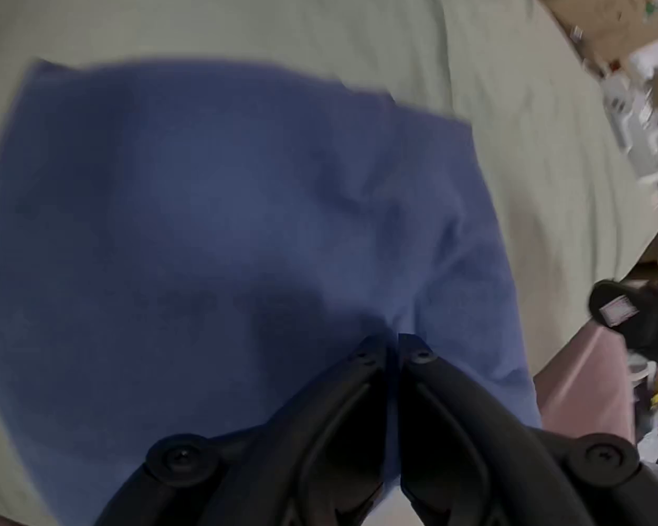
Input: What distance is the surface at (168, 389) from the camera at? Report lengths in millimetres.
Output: 112 millimetres
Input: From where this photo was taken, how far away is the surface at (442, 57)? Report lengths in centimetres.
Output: 18.3 centimetres
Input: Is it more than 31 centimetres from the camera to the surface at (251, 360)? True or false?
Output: false
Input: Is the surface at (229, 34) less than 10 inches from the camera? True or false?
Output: true
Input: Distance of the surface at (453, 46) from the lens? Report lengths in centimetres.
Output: 19.1 centimetres
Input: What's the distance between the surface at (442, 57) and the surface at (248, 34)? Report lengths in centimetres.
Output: 15.0 centimetres
